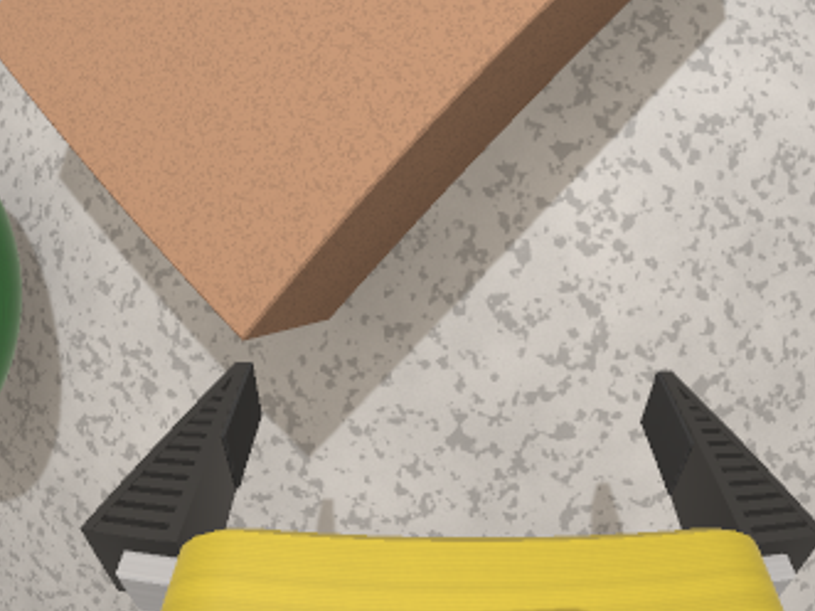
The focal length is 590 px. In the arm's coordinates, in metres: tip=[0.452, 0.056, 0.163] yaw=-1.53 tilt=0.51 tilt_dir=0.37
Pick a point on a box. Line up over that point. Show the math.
Box: at (309, 65)
Spot straight below the gripper: (481, 353)
Gap right in the image: about -0.040 m
Gap up in the image: about 0.084 m
Image right, in the arm's axes = (cos(yaw), sin(yaw)) = (cos(-1.53), sin(-1.53)) = (0.041, -0.999)
Image up, in the arm's axes = (-sin(yaw), cos(yaw)) = (0.999, 0.041)
Move = gap right * image right + gap up * image up = -0.040 * (0.041, -0.999) + 0.084 * (0.999, 0.041) = (0.082, 0.043) m
Goal = tip + move = (0.452, 0.056) + (0.082, 0.043) = (0.534, 0.099) m
Length of the move = sqrt(0.082^2 + 0.043^2) = 0.093 m
Lined up already (within 0.02 m)? 0.093 >= 0.02, so no
